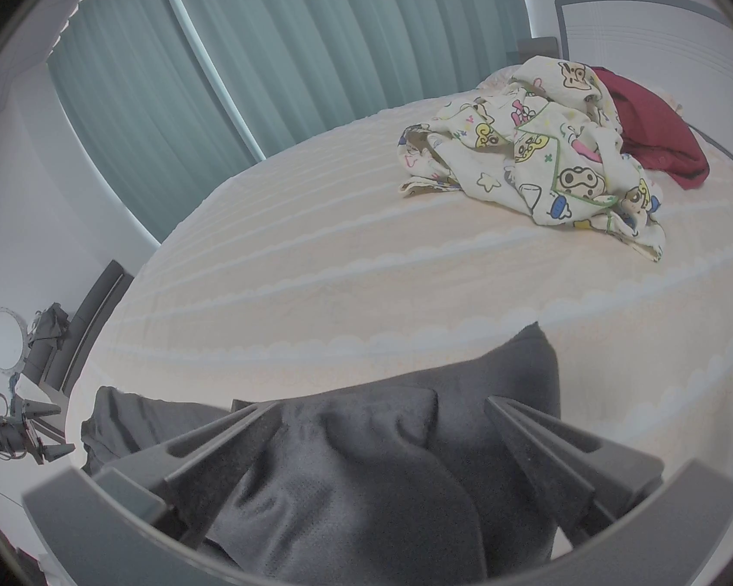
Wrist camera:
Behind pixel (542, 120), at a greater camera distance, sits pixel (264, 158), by one hundred thirteen centimetres.
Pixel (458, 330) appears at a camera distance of thirteen centimetres.
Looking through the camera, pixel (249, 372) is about seventeen centimetres away.
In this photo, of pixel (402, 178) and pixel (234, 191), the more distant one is pixel (234, 191).
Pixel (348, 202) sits twenty-nine centimetres from the camera.
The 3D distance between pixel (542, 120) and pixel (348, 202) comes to twenty-five centimetres.
